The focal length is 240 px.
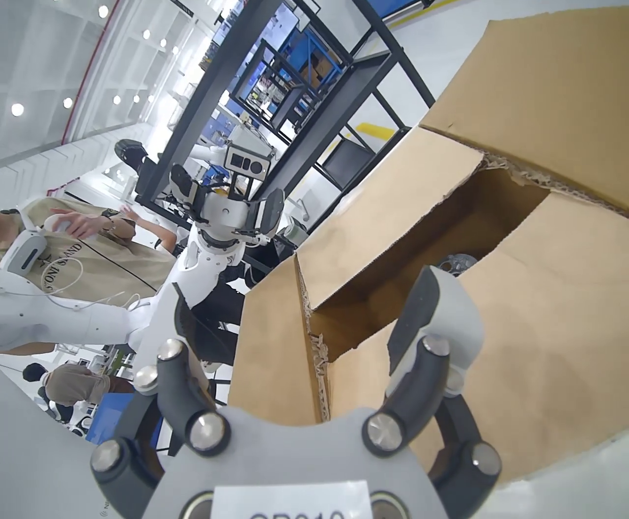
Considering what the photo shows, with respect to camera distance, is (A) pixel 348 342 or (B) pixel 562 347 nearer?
(B) pixel 562 347

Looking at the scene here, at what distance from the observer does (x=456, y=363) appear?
0.08 m

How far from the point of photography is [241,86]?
135.5 centimetres

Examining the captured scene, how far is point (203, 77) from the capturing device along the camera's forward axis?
1.860ft

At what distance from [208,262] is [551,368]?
46.0 centimetres

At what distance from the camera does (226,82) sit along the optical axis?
2.346 feet

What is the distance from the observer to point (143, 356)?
8.1 centimetres

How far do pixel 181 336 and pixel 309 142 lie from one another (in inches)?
32.85

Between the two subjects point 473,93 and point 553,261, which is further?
point 473,93

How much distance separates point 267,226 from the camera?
0.953ft

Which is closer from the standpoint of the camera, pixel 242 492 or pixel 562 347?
pixel 242 492

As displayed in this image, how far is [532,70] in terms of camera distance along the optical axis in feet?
0.55

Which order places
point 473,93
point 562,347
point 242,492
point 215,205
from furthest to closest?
point 215,205, point 473,93, point 562,347, point 242,492

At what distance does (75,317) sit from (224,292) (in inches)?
18.29

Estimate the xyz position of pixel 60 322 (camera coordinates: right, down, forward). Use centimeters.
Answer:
(-44.9, 11.6, 40.3)

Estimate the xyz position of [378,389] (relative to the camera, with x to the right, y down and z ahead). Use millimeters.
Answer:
(52, 101, 181)

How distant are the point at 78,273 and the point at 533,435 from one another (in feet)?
2.77

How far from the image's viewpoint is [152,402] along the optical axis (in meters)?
0.07

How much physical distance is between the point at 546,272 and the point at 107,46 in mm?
5788

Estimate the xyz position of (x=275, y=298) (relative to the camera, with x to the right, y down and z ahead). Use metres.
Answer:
(-0.049, 0.059, 0.333)

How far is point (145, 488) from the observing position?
51 millimetres

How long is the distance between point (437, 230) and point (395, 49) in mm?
593

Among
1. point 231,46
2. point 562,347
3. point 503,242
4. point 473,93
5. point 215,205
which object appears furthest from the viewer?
point 231,46
